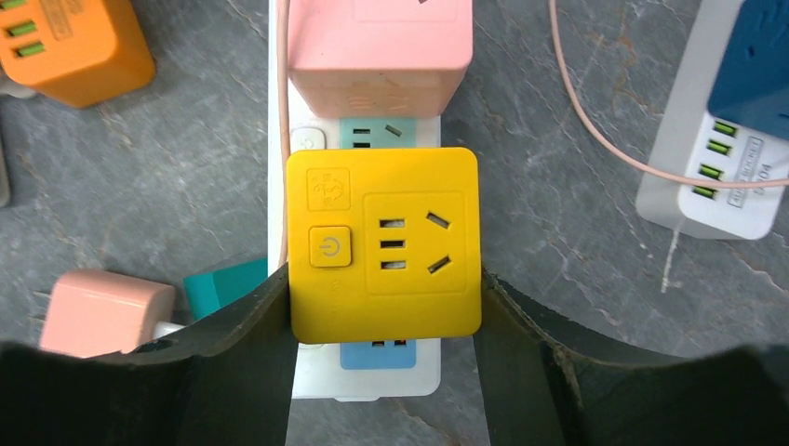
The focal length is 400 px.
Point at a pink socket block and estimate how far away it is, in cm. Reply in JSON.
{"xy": [379, 51], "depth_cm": 12.0}
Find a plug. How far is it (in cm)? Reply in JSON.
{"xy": [384, 265], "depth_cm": 12.2}
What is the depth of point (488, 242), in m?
0.214
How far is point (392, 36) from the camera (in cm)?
12.0
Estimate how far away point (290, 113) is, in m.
0.176
